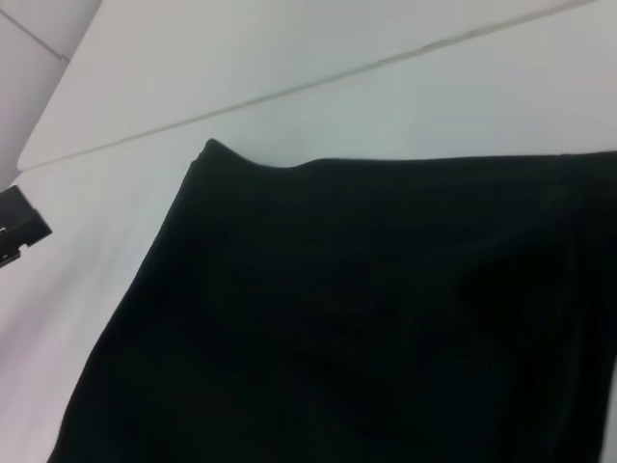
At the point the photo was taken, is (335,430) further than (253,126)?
No

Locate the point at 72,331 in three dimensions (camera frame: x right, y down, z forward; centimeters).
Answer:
(-18.5, 7.5, 45.2)

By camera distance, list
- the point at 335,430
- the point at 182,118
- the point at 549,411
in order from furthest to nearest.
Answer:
1. the point at 182,118
2. the point at 335,430
3. the point at 549,411

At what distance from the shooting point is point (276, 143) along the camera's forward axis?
16.10 inches

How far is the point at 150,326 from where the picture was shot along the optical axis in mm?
375

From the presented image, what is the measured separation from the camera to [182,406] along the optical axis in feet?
1.077

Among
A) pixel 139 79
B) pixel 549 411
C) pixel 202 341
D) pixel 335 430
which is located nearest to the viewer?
pixel 549 411

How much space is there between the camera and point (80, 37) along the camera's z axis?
0.834 metres

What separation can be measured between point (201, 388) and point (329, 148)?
16.4cm

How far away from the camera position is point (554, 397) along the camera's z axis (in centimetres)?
21.6

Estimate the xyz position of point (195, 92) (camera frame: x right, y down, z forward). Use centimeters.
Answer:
(-10.6, -12.6, 52.3)

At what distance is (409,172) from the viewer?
1.033 ft

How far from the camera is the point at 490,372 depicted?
0.234m

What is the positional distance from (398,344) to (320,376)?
0.044m

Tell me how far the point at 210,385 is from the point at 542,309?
0.181 meters

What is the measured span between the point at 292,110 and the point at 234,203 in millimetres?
80

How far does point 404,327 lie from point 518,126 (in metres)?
0.114

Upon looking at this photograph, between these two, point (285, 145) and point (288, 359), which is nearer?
point (288, 359)

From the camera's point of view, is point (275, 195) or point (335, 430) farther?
point (275, 195)

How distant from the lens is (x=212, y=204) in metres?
0.409

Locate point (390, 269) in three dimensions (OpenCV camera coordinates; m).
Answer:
(0.038, 0.018, 0.290)

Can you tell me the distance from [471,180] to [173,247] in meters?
0.210

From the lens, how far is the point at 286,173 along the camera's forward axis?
37.9 cm
